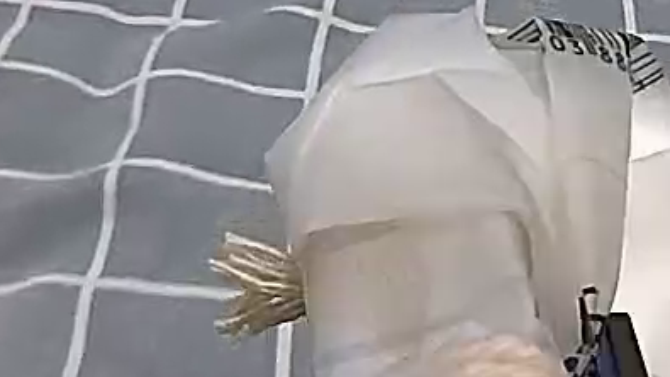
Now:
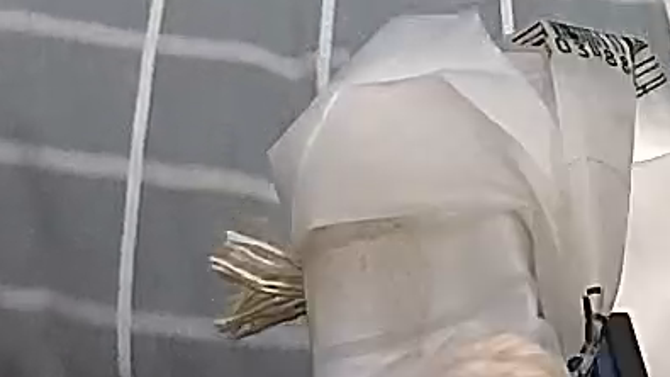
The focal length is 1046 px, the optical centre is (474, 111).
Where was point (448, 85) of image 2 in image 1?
moved
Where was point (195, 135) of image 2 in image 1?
out of view
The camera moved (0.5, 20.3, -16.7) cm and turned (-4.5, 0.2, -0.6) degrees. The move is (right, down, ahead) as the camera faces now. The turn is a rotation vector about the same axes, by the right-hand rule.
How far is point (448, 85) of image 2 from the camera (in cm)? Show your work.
Same point in image 1: it moved, so can't triangulate
Estimated depth: about 11.7 cm
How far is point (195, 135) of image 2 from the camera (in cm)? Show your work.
Same point in image 1: out of view, so can't triangulate
Estimated depth: about 25.4 cm
